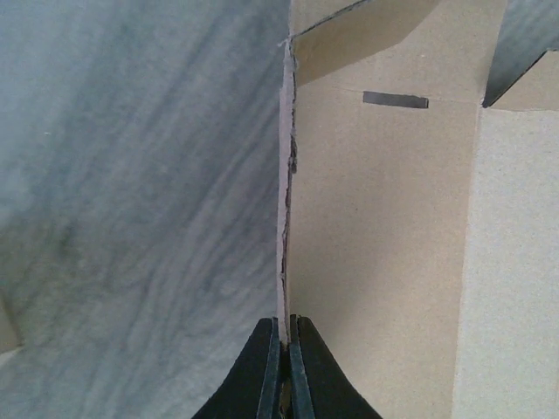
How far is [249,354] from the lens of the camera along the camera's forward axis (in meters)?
0.068

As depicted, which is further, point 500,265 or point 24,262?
point 24,262

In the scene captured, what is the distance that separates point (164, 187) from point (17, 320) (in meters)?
0.228

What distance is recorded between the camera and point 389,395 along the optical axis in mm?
149

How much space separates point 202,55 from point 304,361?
20.5 cm

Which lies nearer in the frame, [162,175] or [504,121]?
[504,121]

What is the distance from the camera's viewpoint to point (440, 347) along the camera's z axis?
0.152 metres

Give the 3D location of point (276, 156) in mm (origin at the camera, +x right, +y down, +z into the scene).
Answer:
(-4, -33, 203)

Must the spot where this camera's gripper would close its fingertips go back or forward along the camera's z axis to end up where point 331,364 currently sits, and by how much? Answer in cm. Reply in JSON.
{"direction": "back", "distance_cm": 3.2}

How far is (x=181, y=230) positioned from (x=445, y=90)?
179 mm

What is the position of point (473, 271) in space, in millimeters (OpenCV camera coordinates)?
(84, 26, 150)

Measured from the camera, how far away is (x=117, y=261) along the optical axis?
0.264m

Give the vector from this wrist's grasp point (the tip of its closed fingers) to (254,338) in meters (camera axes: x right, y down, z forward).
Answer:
(-0.007, -0.006, -0.018)

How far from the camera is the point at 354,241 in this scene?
13.7cm

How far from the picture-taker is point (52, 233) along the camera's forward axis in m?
0.292

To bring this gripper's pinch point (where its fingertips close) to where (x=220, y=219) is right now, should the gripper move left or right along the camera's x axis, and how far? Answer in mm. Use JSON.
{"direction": "left", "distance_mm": 41}

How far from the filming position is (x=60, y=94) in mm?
271

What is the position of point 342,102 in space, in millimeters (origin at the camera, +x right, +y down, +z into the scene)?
(23, -43, 134)

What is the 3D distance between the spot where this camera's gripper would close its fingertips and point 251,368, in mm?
32

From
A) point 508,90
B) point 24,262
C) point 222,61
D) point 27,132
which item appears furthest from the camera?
point 24,262

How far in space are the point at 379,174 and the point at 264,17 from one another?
12.4 cm

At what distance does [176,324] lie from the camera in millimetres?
247

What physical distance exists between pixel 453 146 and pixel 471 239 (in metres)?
0.042

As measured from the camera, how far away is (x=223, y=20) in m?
0.208

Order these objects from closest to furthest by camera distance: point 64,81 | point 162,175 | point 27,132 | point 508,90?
point 508,90 → point 162,175 → point 64,81 → point 27,132

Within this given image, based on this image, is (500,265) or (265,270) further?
(265,270)

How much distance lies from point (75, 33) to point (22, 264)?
8.27 inches
